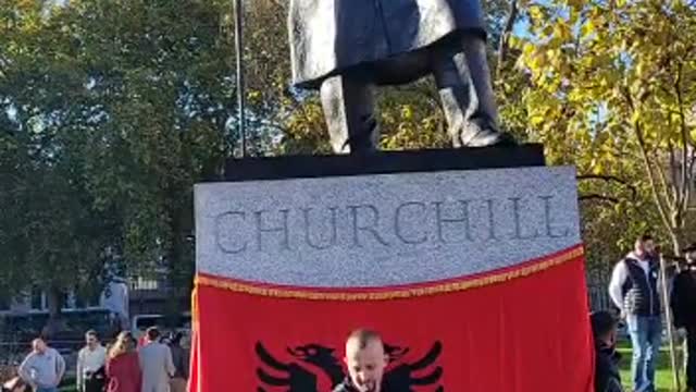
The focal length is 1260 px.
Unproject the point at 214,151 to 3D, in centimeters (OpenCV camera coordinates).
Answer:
(-333, -110, 3141)

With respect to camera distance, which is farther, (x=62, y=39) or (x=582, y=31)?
(x=62, y=39)

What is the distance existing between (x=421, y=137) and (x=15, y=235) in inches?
543

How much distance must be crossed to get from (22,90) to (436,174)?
27.6 m

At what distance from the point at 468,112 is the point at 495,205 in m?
0.53

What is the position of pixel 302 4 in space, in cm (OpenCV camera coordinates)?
(-23, -96, 629)

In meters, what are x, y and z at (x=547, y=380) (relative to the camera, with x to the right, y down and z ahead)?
(0.85, 0.79, 5.36)

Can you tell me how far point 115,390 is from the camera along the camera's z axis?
42.1ft

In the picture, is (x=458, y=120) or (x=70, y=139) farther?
(x=70, y=139)

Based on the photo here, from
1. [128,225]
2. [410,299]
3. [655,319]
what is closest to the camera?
[410,299]

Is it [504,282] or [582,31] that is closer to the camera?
[504,282]

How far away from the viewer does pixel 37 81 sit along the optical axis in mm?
31453

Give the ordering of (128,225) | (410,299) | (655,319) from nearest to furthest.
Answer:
(410,299) → (655,319) → (128,225)

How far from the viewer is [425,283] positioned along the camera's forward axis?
5.38 metres

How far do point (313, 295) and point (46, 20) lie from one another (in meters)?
29.7

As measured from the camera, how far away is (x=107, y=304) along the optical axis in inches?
2325

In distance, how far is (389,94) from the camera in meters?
24.7

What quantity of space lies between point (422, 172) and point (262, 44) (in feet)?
66.2

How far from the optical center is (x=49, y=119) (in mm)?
32062

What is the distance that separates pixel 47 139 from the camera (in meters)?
32.2

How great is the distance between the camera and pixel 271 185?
5.42 meters

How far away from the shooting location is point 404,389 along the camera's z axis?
5145 mm

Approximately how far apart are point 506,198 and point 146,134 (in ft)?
79.6
